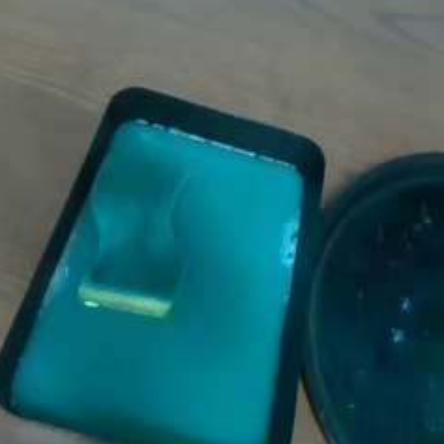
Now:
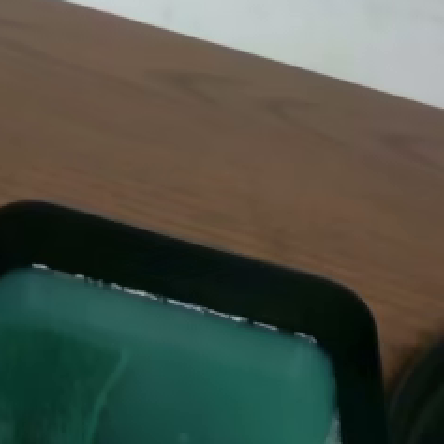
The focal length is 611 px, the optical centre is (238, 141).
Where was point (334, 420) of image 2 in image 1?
[298, 210]
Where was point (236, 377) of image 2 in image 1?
[247, 186]
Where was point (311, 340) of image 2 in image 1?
[293, 167]
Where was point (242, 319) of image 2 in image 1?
[253, 154]
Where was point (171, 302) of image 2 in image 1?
[213, 143]
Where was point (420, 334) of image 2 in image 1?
[365, 165]
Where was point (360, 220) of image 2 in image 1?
[344, 87]
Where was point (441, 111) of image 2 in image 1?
out of view
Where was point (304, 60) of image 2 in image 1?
out of view
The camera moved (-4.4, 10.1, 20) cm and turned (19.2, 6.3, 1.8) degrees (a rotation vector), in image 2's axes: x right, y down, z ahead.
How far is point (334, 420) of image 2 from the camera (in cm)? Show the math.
Match in image 1: (298, 210)
Lens distortion: small
Without the rotation = (298, 210) rotated by (-19.2, -6.3, -1.8) degrees = (238, 432)
Parallax in x = 238 - 334 = -96 px
Pixels from centre = 238 - 238 = 0 px
Depth = (focal length × move right - pixels from centre × move ahead) / parallax = (611 × (-4.4) - 0 × 20) / (-96) = (-2688.4 - 0) / (-96) = -2688.4 / (-96) = 28.0 cm
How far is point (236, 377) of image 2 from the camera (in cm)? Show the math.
Match in image 1: (247, 186)
Lens distortion: small
Without the rotation = (247, 186) rotated by (-19.2, -6.3, -1.8) degrees = (182, 407)
Parallax in x = 182 - 236 = -54 px
Pixels from centre = 182 - 238 = -56 px
Depth = (focal length × move right - pixels from centre × move ahead) / parallax = (611 × (-4.4) - (-56) × 20) / (-54) = (-2688.4 - (-1120)) / (-54) = -1568.4 / (-54) = 29.0 cm
